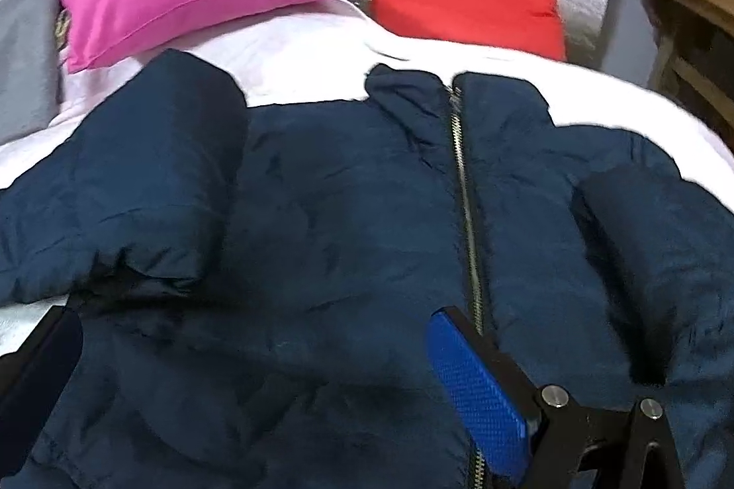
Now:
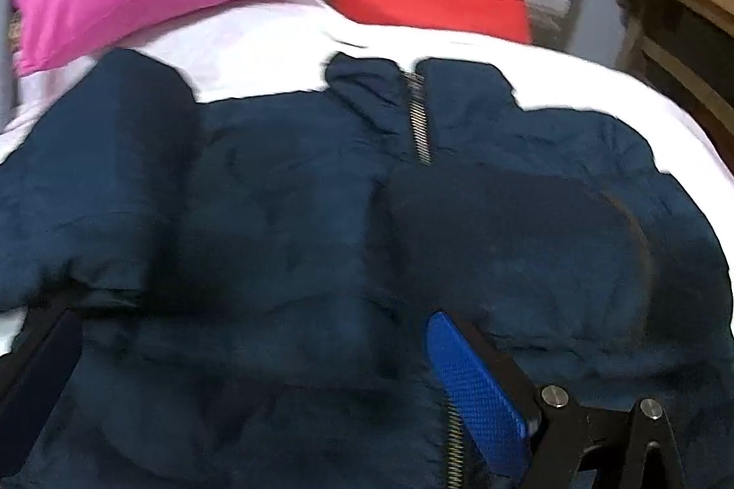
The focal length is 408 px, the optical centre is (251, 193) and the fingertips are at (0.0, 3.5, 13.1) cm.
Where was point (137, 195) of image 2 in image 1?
[194, 190]
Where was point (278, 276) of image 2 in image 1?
[319, 276]
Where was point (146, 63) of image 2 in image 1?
[201, 66]
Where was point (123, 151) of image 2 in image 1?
[179, 148]
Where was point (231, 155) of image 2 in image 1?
[275, 159]
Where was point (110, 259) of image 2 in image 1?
[166, 249]
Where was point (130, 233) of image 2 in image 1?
[187, 225]
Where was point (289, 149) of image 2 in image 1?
[331, 155]
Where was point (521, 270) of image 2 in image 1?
[552, 279]
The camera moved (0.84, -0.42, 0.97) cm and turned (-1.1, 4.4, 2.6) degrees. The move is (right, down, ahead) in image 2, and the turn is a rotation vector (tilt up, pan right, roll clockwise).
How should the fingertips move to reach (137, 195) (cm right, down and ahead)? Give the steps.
Same point in image 1: (194, 190)
Lens distortion: too large to triangulate
Depth by eye ≈ 16.9 cm
Right of the camera = (x − centre x) × depth / focal length = (137 − 251) × 16.9 / 408 = -4.7 cm
Down from the camera = (y − centre y) × depth / focal length = (195 − 193) × 16.9 / 408 = 0.1 cm
Offset = (right, down, depth) − fingertips = (-4.7, 0.1, 16.9) − (0.0, 3.5, 13.1) = (-4.7, -3.4, 3.8) cm
Between the fingers? no
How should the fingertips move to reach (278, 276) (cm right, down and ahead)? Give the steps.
Same point in image 1: (319, 276)
Lens distortion: too large to triangulate
Depth by eye ≈ 23.0 cm
Right of the camera = (x − centre x) × depth / focal length = (278 − 251) × 23.0 / 408 = 1.5 cm
Down from the camera = (y − centre y) × depth / focal length = (276 − 193) × 23.0 / 408 = 4.7 cm
Offset = (right, down, depth) − fingertips = (1.5, 4.7, 23.0) − (0.0, 3.5, 13.1) = (1.5, 1.2, 9.9) cm
Between the fingers? no
